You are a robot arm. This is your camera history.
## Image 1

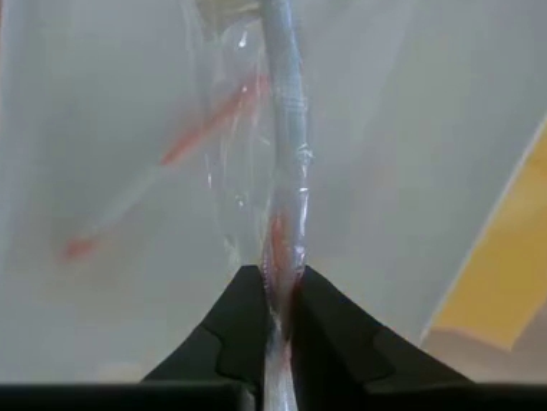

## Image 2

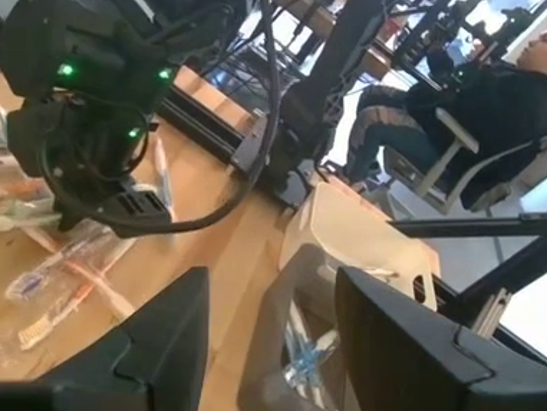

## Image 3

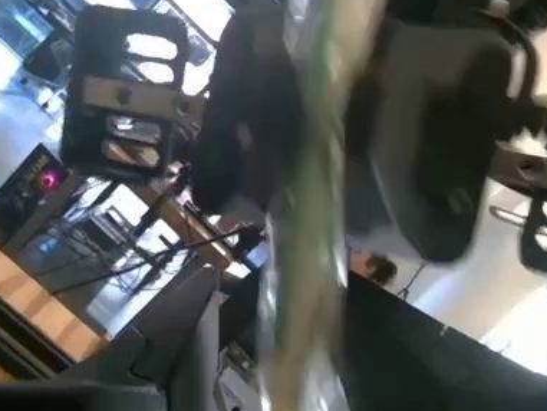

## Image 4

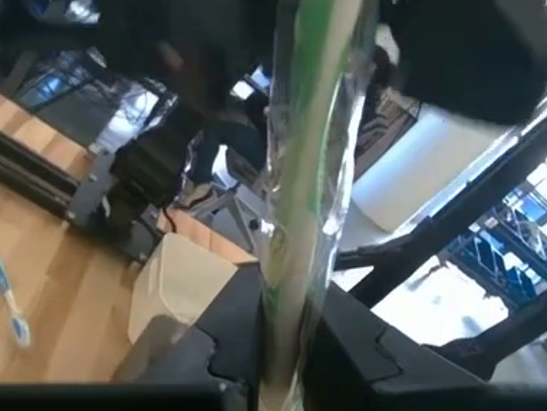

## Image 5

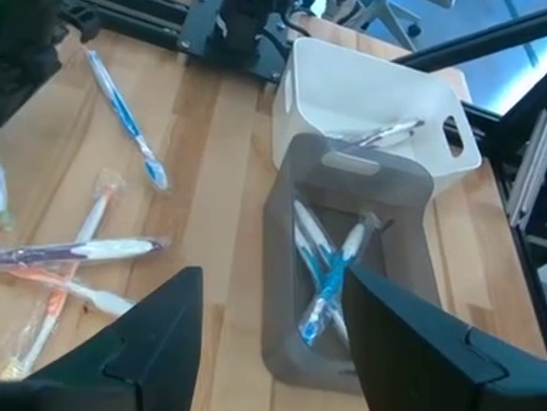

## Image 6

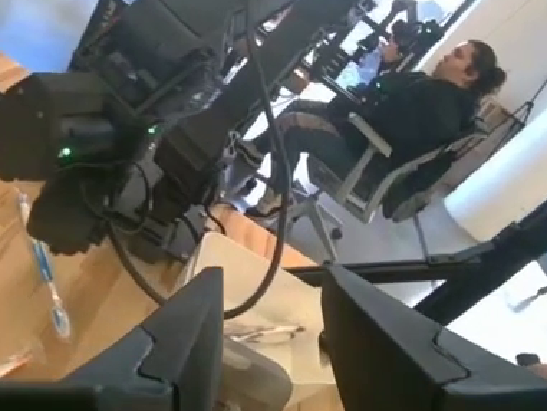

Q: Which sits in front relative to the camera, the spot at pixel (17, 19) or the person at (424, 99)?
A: person at (424, 99)
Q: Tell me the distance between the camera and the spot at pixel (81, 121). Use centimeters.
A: 31.1
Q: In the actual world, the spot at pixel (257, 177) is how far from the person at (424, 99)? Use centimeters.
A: 97.6
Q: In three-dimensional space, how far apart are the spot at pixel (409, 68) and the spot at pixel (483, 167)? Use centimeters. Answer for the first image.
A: 6.0
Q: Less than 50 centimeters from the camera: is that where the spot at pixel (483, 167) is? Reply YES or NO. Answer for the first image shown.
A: YES.
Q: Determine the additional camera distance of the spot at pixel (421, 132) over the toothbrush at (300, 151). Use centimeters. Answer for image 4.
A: 457.3
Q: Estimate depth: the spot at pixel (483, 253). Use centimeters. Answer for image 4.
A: 502.7
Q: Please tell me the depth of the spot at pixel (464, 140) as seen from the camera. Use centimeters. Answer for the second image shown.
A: 211.0
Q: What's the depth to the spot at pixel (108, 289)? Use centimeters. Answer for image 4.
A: 56.2
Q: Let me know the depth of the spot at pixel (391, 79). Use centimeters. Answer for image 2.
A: 232.0
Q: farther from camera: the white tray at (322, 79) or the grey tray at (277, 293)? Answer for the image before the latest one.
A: white tray
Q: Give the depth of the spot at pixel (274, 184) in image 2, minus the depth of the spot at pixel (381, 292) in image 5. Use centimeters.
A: 60.4
